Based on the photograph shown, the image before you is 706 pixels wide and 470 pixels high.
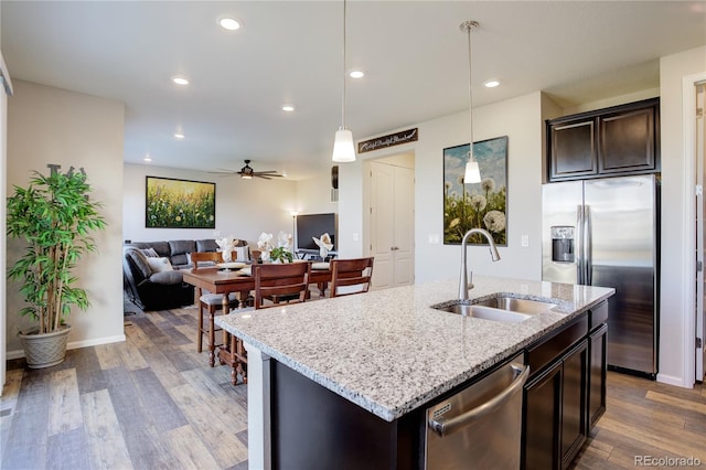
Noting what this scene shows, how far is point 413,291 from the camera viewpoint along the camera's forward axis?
2.04 meters

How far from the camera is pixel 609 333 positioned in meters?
3.08

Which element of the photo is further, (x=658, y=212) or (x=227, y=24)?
(x=658, y=212)

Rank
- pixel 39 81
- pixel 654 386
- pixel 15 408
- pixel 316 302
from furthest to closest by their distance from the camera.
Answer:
pixel 39 81 → pixel 654 386 → pixel 15 408 → pixel 316 302

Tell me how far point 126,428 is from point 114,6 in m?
2.61

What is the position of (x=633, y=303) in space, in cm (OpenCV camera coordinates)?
(238, 58, 294)

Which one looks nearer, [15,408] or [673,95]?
[15,408]

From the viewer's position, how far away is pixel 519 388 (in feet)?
3.63

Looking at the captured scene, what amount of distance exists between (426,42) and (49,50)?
292cm

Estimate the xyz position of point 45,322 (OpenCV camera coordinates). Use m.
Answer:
(-2.79, 0.80, 3.15)

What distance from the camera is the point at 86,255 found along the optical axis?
3543 mm

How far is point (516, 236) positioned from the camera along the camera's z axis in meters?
3.68

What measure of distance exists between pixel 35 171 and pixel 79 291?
4.01 feet

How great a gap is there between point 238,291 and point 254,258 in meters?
0.86

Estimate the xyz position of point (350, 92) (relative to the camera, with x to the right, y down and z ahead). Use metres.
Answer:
(-0.03, -1.44, 3.49)

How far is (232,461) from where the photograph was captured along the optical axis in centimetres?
185

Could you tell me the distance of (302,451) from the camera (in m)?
1.09

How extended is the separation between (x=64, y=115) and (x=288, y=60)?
244 cm

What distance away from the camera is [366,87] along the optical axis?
3383 mm

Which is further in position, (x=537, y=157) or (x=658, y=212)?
(x=537, y=157)

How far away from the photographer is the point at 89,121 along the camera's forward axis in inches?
141

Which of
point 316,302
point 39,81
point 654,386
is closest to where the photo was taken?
point 316,302

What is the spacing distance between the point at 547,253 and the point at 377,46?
2.45m
